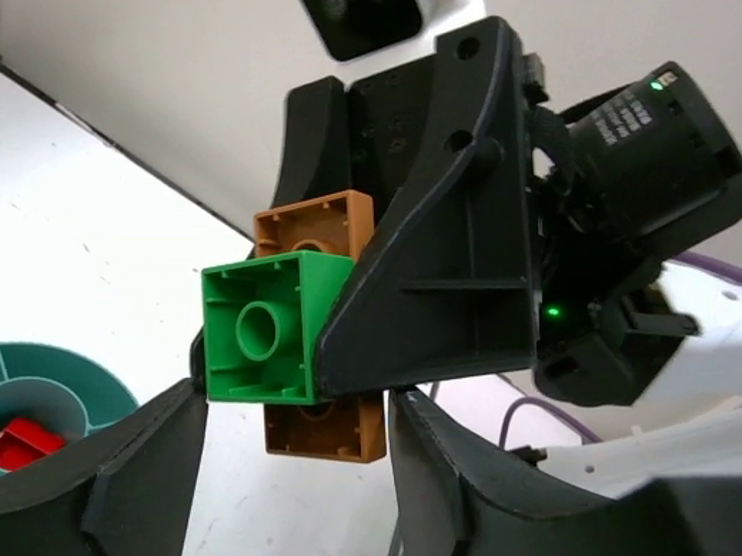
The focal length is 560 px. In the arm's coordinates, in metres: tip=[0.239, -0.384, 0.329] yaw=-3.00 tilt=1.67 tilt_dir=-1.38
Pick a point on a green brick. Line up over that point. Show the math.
Green brick: at (257, 330)
Spot straight below the gripper: (294, 391)
Gap right in the picture: about -0.019 m
Gap up in the picture: about -0.003 m
Picture right, in the arm's axes = (cos(yaw), sin(yaw)) = (cos(-3.00), sin(-3.00)) = (-0.990, -0.141)
Picture up, in the arm's axes = (-sin(yaw), cos(yaw)) = (0.141, -0.990)
Move = gap right * picture right + gap up * picture up = -0.019 * (-0.990, -0.141) + (-0.003) * (0.141, -0.990) = (0.018, 0.006) m
Target = tip + move = (0.239, -0.384) + (0.018, 0.006) = (0.257, -0.378) m
Distance to move = sqrt(0.018^2 + 0.006^2) = 0.019 m
Already lined up (within 0.02 m)? 0.019 < 0.02, so yes
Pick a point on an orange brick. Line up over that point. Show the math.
Orange brick: at (313, 223)
Spot straight below the gripper: (294, 391)
Gap right in the picture: about -0.013 m, after correcting for the viewing angle (in raw pixels, the point is right of the landing spot)
Gap up in the picture: about 0.024 m
Picture right, in the arm's axes = (cos(yaw), sin(yaw)) = (cos(-3.00), sin(-3.00)) = (-0.990, -0.141)
Picture up, in the arm's axes = (-sin(yaw), cos(yaw)) = (0.141, -0.990)
Move = gap right * picture right + gap up * picture up = -0.013 * (-0.990, -0.141) + 0.024 * (0.141, -0.990) = (0.016, -0.022) m
Target = tip + move = (0.239, -0.384) + (0.016, -0.022) = (0.255, -0.406) m
Distance to move = sqrt(0.016^2 + (-0.022)^2) = 0.027 m
Already lined up (within 0.02 m)? 0.027 >= 0.02, so no
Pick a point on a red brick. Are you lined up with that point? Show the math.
Red brick: at (23, 444)
Spot straight below the gripper: (294, 391)
Gap right in the picture: about -0.071 m
Gap up in the picture: about 0.096 m, after correcting for the viewing angle (in raw pixels, the point is below the landing spot)
Picture right, in the arm's axes = (cos(yaw), sin(yaw)) = (cos(-3.00), sin(-3.00)) = (-0.990, -0.141)
Picture up, in the arm's axes = (-sin(yaw), cos(yaw)) = (0.141, -0.990)
Move = gap right * picture right + gap up * picture up = -0.071 * (-0.990, -0.141) + 0.096 * (0.141, -0.990) = (0.084, -0.085) m
Target = tip + move = (0.239, -0.384) + (0.084, -0.085) = (0.323, -0.469) m
Distance to move = sqrt(0.084^2 + (-0.085)^2) = 0.120 m
Lined up (within 0.02 m)? 0.120 >= 0.02, so no
